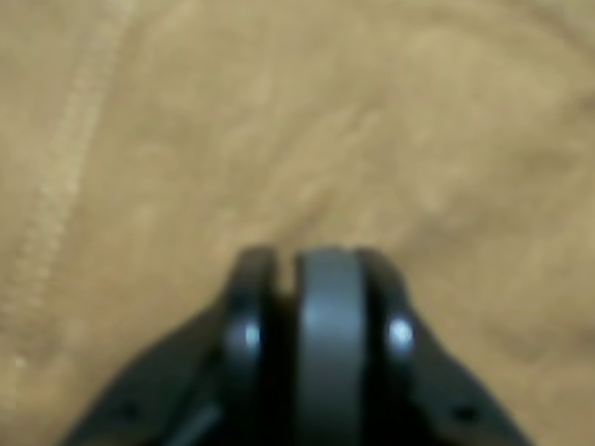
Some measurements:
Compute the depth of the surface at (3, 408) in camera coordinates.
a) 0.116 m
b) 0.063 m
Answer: a)
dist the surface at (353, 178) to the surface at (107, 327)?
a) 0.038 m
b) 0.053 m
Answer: b)
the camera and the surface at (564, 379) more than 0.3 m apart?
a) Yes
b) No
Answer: b)
